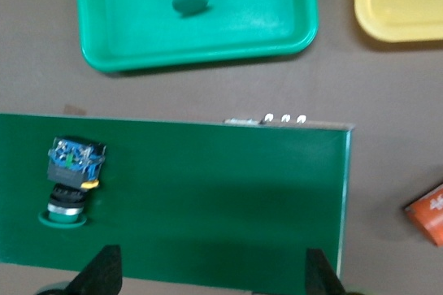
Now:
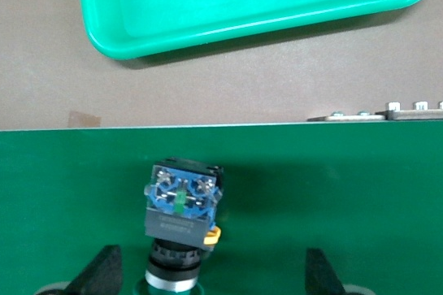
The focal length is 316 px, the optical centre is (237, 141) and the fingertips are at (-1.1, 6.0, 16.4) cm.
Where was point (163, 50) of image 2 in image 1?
[133, 68]
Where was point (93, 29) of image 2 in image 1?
[86, 49]
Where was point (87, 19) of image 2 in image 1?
[82, 42]
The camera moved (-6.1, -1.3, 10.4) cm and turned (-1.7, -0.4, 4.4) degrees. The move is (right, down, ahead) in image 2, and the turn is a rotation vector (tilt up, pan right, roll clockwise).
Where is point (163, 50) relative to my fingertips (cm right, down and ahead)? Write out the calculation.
Match in image 1: (133, 68)
Lens distortion: small
Corrected for the turn = (133, 68) rotated by (1.7, 0.4, -4.4) degrees = (129, 66)
Shift in x = 129 - 163 = -34 px
Pixels from centre = 129 - 237 = -108 px
Depth = (focal length · move right - pixels from centre · move ahead) / shift = (316 · (-6.1) - (-108) · 10.4) / (-34) = (-1927.6 - (-1123.2)) / (-34) = -804.4 / (-34) = 23.7 cm
Right of the camera = (x - centre x) · depth / focal length = (163 - 237) · 23.7 / 316 = -5.5 cm
Down from the camera = (y - centre y) · depth / focal length = (50 - 141) · 23.7 / 316 = -6.8 cm
Offset = (right, down, depth) - fingertips = (-5.5, -6.8, 23.7) - (-1.1, 6.0, 16.4) = (-4.4, -12.8, 7.3) cm
Is that point where the fingertips would close? no
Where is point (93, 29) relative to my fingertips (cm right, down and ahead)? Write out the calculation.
Match in image 1: (86, 49)
Lens distortion: small
Corrected for the turn = (86, 49) rotated by (1.7, 0.4, -4.4) degrees = (80, 51)
Shift in y = 51 - 29 = 22 px
Pixels from centre = 51 - 141 = -90 px
Depth = (focal length · move down - pixels from centre · move ahead) / shift = (316 · (-1.3) - (-90) · 10.4) / 22 = (-410.8 - (-936)) / 22 = 525.2 / 22 = 23.9 cm
Right of the camera = (x - centre x) · depth / focal length = (93 - 237) · 23.9 / 316 = -10.9 cm
Down from the camera = (y - centre y) · depth / focal length = (29 - 141) · 23.9 / 316 = -8.5 cm
Offset = (right, down, depth) - fingertips = (-10.9, -8.5, 23.9) - (-1.1, 6.0, 16.4) = (-9.8, -14.5, 7.5) cm
Is that point where the fingertips would close? no
